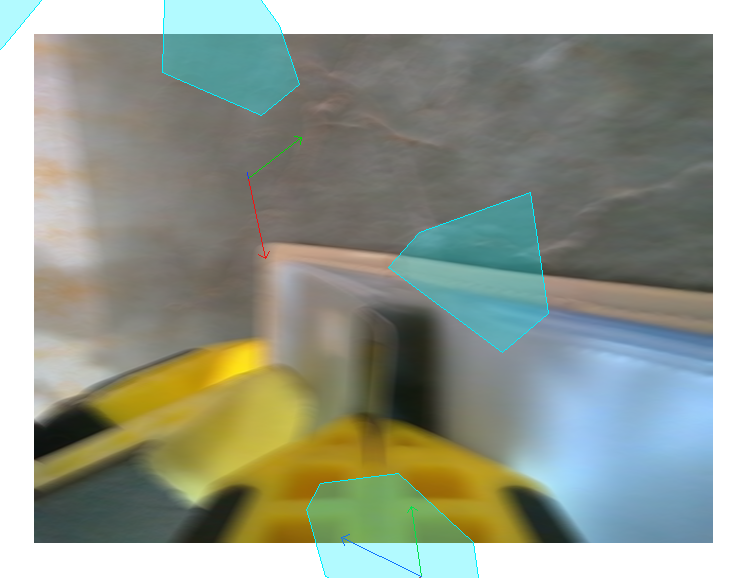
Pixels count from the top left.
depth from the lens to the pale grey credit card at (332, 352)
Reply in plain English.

It's 11.3 cm away.

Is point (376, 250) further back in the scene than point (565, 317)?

yes

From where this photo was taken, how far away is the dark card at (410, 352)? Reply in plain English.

9.5 cm, roughly.

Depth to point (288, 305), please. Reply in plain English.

Maybe 13.2 cm.

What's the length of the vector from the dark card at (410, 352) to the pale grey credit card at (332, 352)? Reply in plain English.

I'd say 2.7 cm.

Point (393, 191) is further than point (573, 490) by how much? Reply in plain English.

By about 2.9 cm.

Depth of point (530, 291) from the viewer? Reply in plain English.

Roughly 7.3 cm.

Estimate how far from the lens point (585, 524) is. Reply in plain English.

I'd estimate 6.8 cm.

